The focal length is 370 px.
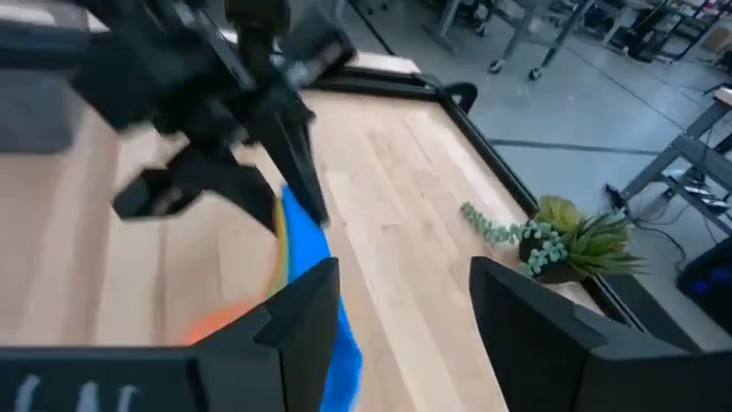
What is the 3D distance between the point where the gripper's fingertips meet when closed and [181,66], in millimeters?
156

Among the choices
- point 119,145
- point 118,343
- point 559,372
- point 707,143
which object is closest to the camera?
point 559,372

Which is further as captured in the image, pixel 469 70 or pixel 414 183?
pixel 469 70

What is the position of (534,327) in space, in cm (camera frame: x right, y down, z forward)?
(3.2, 2.3, 7.1)

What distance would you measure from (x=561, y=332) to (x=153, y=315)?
31.9cm

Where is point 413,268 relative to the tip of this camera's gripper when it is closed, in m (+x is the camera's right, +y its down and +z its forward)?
(0.041, 0.049, 0.303)

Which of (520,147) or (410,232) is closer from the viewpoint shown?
(410,232)

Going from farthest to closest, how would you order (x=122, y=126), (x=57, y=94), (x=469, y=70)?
(x=469, y=70)
(x=57, y=94)
(x=122, y=126)

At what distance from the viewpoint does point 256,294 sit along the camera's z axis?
0.336 m

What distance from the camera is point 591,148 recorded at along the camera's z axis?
2.817 meters

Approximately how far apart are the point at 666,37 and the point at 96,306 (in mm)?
6854

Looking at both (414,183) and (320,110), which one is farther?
(320,110)

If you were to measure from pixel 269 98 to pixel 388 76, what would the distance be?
52.6 centimetres

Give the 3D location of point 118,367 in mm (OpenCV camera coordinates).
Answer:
(-24, 15, 35)

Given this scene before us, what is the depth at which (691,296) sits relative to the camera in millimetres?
1929

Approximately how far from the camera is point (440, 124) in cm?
66.5

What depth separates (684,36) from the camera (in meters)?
5.135

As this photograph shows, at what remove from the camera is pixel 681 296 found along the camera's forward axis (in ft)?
6.195

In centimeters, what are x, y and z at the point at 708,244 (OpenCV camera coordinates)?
(214.1, 23.0, 229.3)

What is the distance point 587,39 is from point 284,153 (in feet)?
21.260

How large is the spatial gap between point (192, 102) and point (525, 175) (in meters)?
2.301

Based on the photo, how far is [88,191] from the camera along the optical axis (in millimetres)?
358

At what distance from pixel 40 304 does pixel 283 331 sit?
0.323m

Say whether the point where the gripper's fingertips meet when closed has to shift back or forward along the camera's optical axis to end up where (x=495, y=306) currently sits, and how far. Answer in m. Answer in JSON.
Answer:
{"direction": "back", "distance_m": 0.021}

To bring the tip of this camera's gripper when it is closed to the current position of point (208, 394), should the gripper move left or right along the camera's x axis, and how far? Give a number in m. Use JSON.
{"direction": "left", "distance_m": 0.027}

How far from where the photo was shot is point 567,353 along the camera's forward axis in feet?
0.202

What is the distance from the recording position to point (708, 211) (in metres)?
2.187
